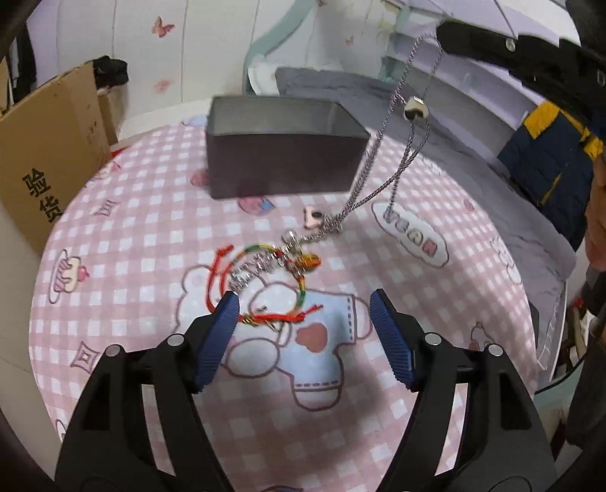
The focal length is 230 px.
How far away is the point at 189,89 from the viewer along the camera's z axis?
3.374ft

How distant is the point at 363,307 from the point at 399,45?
2059mm

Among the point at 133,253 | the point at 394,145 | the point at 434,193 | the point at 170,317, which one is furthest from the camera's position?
the point at 394,145

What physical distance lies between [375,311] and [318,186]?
0.145 meters

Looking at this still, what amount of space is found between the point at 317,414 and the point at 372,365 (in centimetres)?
4.8

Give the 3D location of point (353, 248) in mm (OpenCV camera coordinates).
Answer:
(41, 12, 194)

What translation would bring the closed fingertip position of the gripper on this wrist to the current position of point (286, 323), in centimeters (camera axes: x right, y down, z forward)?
(-1.2, 2.3, 1.2)

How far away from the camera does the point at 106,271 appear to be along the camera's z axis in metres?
0.133

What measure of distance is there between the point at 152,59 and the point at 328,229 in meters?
1.332

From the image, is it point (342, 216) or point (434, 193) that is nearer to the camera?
point (342, 216)

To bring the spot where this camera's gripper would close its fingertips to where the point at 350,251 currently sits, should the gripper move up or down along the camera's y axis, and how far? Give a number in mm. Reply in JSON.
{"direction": "up", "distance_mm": 20}

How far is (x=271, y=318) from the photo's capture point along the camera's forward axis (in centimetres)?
14.2

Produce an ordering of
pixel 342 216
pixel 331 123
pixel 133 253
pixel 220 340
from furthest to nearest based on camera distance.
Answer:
pixel 331 123 → pixel 342 216 → pixel 133 253 → pixel 220 340

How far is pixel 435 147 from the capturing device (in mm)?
893

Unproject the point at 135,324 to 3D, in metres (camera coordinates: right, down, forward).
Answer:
(-0.112, 0.061, 0.117)

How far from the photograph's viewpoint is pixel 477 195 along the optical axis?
2.329ft

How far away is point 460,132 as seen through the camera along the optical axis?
1238 millimetres

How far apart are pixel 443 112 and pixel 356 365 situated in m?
1.785

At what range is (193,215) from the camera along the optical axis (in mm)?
184

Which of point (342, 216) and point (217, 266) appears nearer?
point (217, 266)

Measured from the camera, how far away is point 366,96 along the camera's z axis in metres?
1.122

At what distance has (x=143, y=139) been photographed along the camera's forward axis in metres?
0.249

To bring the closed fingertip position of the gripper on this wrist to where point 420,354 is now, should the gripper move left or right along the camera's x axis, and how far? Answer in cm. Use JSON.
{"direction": "right", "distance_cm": 4.1}

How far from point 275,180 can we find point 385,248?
0.114 metres

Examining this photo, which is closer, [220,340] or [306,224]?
[220,340]

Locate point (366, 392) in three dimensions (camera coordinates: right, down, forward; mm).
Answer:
(39, 100, 119)

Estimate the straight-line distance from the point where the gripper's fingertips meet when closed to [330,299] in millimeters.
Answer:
37
